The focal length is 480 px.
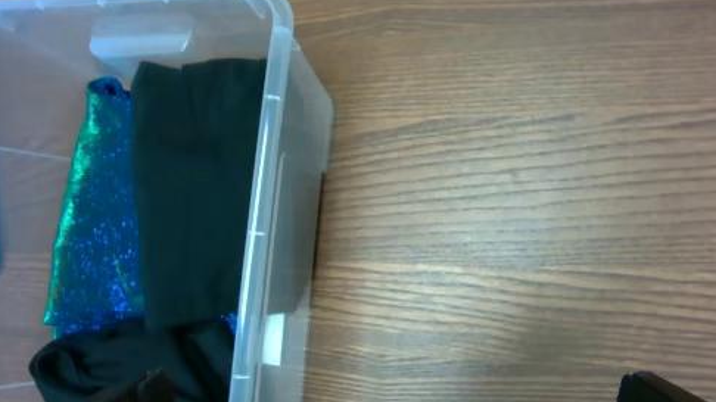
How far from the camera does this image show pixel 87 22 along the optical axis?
36.9cm

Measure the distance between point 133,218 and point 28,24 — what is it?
0.533ft

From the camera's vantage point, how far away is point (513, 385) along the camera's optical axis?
1.146 ft

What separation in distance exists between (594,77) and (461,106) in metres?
0.106

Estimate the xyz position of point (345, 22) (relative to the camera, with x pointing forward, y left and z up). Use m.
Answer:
(0.442, 0.010, 0.162)

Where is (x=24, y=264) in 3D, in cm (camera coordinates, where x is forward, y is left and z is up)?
(50.1, 33.4, -6.4)

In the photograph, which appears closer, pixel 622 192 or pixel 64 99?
pixel 622 192

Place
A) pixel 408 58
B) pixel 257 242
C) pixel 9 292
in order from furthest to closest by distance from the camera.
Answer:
pixel 9 292 > pixel 408 58 > pixel 257 242

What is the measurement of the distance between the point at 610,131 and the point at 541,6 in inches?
4.75

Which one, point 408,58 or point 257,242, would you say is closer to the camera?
point 257,242

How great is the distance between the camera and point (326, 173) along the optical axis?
1.389 ft

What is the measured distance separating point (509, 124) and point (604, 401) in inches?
8.77

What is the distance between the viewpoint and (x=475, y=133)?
0.390m

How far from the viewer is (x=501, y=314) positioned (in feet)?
1.182

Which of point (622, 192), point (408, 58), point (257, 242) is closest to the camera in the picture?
point (257, 242)

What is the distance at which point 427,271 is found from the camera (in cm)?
38.3

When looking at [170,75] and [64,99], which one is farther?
[64,99]

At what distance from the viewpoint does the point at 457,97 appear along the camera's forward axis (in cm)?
39.9

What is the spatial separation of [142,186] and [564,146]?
329 mm

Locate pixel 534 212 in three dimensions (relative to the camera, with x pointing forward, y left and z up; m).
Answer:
(0.366, -0.139, -0.009)

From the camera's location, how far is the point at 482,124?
38.9 centimetres

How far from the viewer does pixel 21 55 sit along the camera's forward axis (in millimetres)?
416

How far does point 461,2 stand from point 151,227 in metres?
0.314
